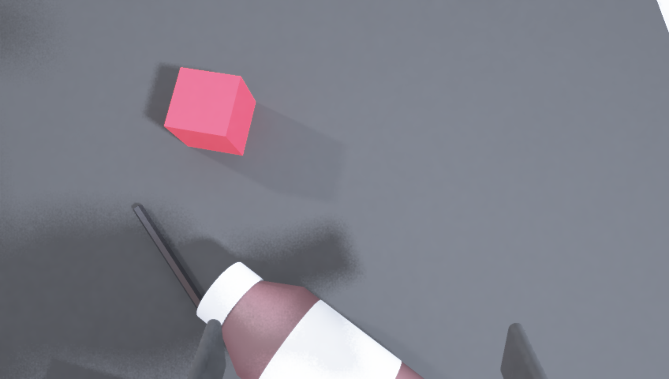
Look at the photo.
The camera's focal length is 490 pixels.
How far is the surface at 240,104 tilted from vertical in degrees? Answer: 0
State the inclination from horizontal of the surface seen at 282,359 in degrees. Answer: 6
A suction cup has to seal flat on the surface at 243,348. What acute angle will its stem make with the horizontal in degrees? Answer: 53
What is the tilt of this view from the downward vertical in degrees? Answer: 14
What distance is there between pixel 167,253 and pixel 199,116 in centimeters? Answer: 7.1
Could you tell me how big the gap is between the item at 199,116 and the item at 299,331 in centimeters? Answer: 5.9
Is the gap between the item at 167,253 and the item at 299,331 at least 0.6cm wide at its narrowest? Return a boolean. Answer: True
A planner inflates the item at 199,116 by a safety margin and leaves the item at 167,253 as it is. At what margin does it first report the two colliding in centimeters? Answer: 3.9
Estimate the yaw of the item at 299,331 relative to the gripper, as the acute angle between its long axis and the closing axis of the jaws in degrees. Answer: 36
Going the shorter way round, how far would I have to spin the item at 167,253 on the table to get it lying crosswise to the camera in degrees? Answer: 53
